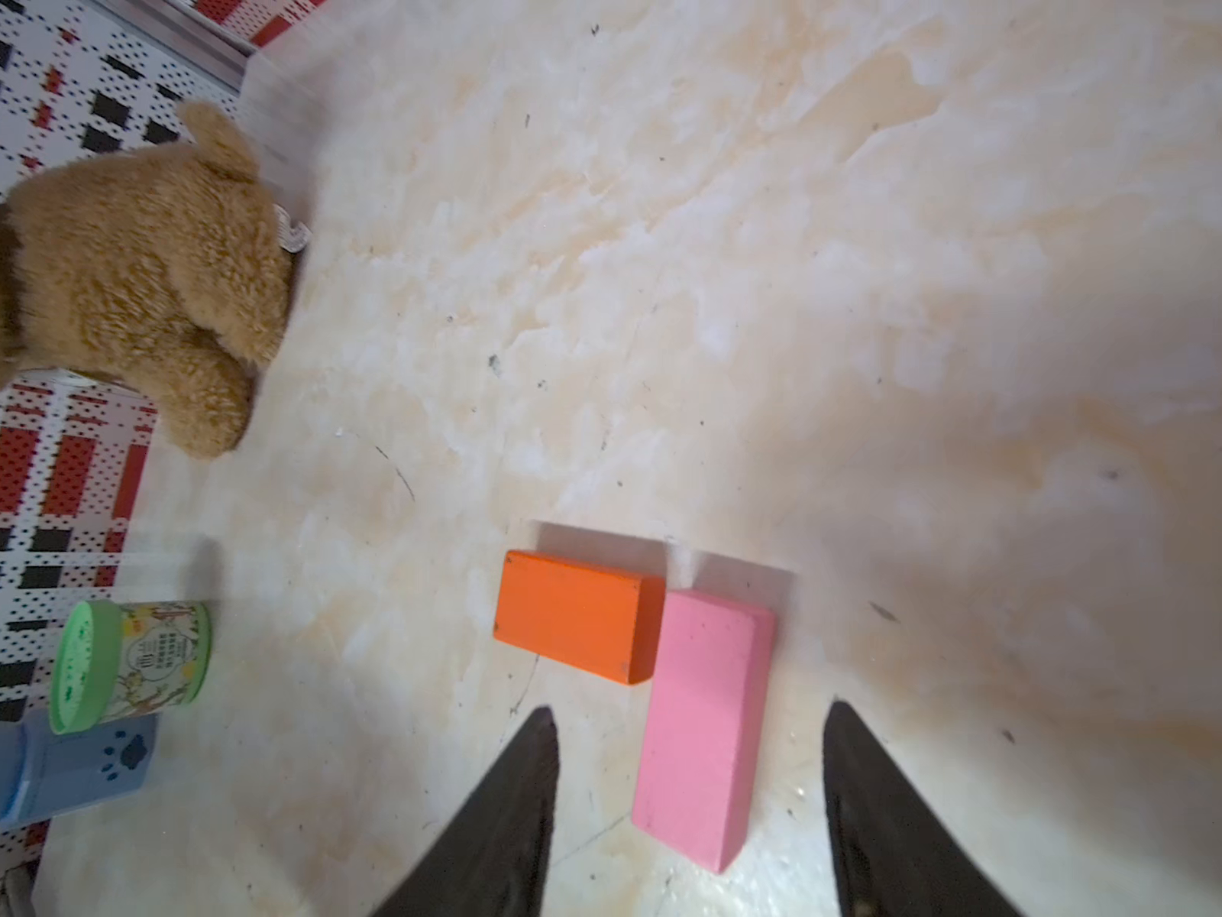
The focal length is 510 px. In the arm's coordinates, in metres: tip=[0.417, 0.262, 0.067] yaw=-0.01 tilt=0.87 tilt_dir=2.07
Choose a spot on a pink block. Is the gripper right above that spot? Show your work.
Pink block: pixel (712, 663)
Spot straight below the gripper: (781, 698)
Offset right in the image ≈ -0.014 m
Offset up in the image ≈ 0.009 m
Image right, in the arm's axes = (cos(yaw), sin(yaw)) = (cos(-0.01), sin(-0.01)) = (1.000, -0.010)
Image up, in the arm's axes = (-sin(yaw), cos(yaw)) = (0.010, 1.000)
Move = offset right × image right + offset up × image up = -0.014 × (1.000, -0.010) + 0.009 × (0.010, 1.000) = (-0.014, 0.009) m
Target = tip + move = (0.417, 0.262) + (-0.014, 0.009) = (0.403, 0.271) m
Length of the move = √((-0.014)² + 0.009²) = 0.017 m
Lined up (within 0.02 m)? 0.017 < 0.02, so yes
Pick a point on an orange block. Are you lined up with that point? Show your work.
Orange block: pixel (580, 613)
Spot straight below the gripper: (781, 698)
Offset right in the image ≈ -0.059 m
Offset up in the image ≈ 0.020 m
Image right, in the arm's axes = (cos(yaw), sin(yaw)) = (cos(-0.01), sin(-0.01)) = (1.000, -0.010)
Image up, in the arm's axes = (-sin(yaw), cos(yaw)) = (0.010, 1.000)
Move = offset right × image right + offset up × image up = -0.059 × (1.000, -0.010) + 0.020 × (0.010, 1.000) = (-0.059, 0.021) m
Target = tip + move = (0.417, 0.262) + (-0.059, 0.021) = (0.358, 0.283) m
Length of the move = √((-0.059)² + 0.021²) = 0.063 m
Lined up (within 0.02 m)? 0.063 ≥ 0.02, so no
